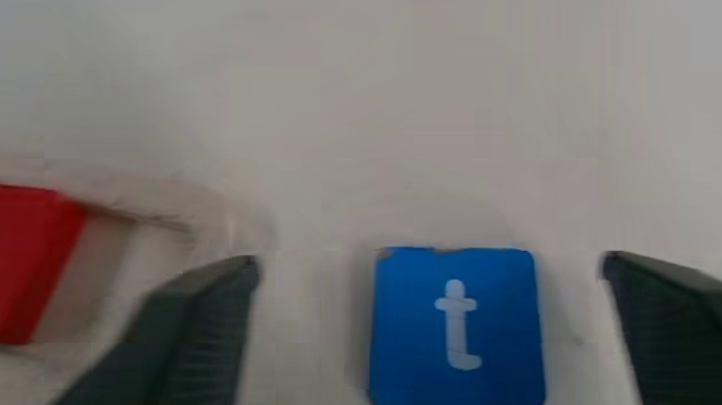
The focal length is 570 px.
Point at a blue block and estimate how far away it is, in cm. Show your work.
Location: (457, 329)
Endpoints: (373, 332), (539, 332)
Apparent size = 539 − 373 = 166 px
True size ≈ 3.0 cm
Depth = focal length × true size ÷ apparent size = 570 × 3.0 ÷ 166 = 10.3 cm
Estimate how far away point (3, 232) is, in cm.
11.9
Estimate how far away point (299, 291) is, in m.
0.117
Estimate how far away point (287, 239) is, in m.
0.123
